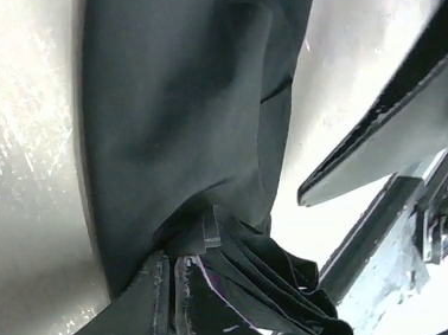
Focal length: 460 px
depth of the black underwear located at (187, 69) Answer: about 5.4in
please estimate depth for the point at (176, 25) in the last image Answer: about 5.2in
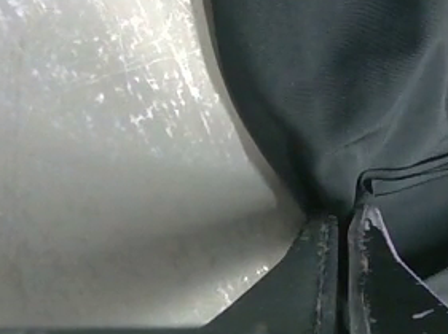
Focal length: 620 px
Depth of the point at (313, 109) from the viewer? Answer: about 5.0in
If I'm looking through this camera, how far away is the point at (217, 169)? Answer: about 5.2in
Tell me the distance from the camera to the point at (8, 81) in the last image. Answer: about 4.2in
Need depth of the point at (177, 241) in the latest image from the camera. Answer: about 5.2in
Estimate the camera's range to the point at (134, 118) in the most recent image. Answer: about 4.7in
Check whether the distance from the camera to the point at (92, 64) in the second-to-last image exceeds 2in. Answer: yes
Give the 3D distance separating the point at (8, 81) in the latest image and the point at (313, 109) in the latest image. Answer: about 2.2in
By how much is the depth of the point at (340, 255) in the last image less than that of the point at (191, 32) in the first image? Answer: 1.0in
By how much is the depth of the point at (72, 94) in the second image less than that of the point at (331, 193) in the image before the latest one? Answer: 3.3in
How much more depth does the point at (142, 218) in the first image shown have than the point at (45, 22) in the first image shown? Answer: about 1.0in
